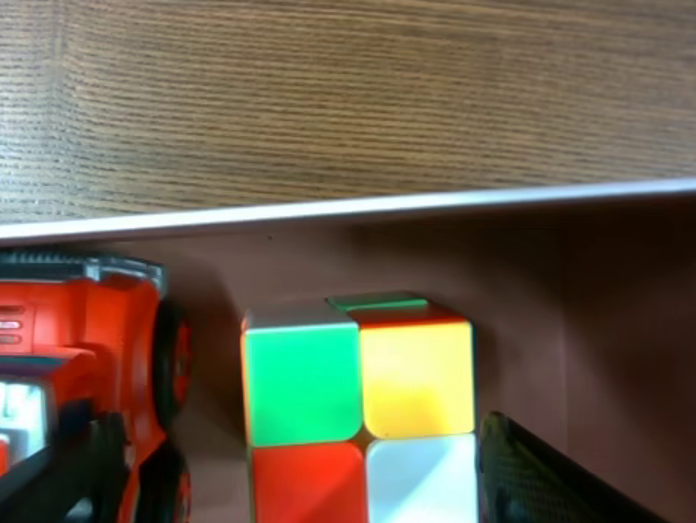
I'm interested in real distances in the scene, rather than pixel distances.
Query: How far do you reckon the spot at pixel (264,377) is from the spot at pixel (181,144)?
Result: ~3.3 in
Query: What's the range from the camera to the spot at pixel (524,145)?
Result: ~6.5 in
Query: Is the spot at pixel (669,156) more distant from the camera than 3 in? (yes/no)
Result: yes
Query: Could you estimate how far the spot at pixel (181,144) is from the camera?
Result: ~5.8 in
